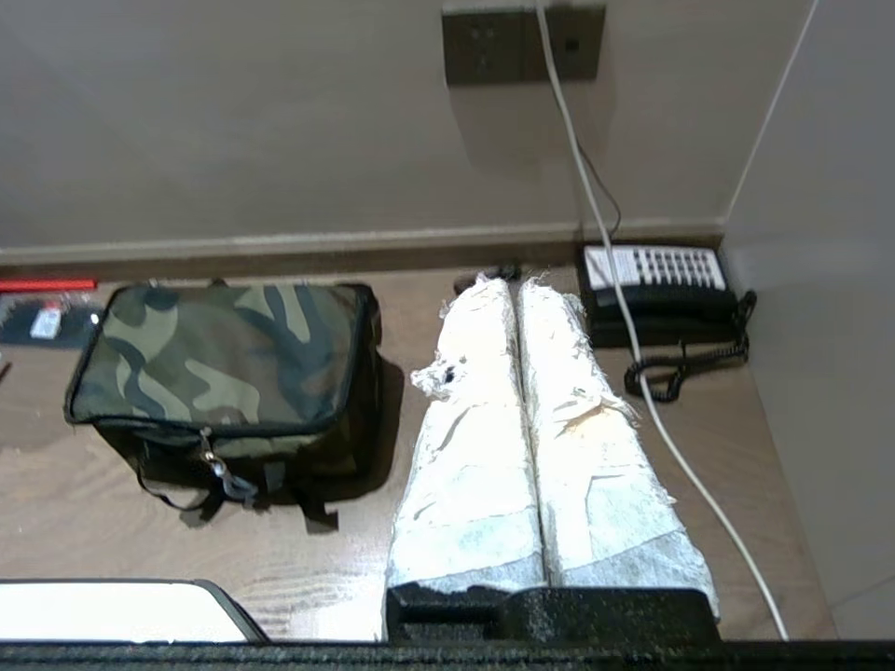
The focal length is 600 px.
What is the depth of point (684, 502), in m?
0.741
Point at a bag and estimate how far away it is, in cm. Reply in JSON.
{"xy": [224, 385], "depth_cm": 66.7}
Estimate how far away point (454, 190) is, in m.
0.855
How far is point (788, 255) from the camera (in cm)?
72.7
